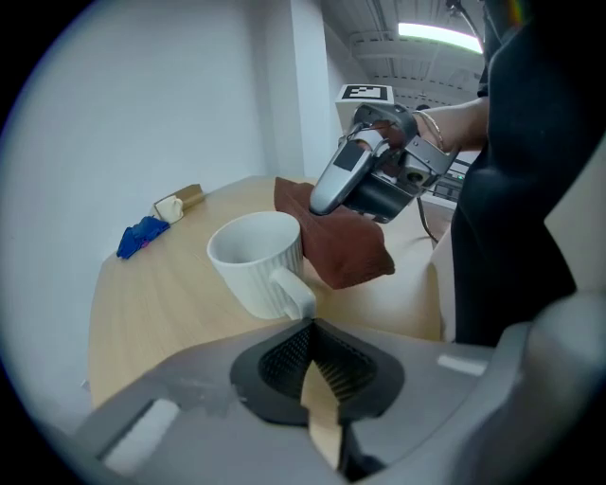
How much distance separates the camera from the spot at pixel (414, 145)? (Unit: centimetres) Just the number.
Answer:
9.1
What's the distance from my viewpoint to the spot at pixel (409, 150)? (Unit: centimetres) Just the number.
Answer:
9.2
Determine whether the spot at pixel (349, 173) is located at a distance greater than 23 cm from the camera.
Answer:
No
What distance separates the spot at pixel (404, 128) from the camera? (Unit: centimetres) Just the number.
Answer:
8.7
